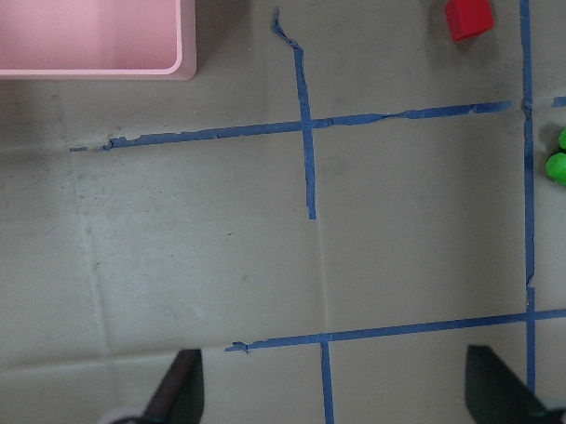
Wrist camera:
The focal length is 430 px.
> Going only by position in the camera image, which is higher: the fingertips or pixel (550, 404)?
The fingertips.
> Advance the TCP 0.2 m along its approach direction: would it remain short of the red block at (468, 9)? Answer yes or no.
Yes.
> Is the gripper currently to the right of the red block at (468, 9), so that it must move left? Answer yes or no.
No.
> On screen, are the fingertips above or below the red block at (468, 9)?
Below.
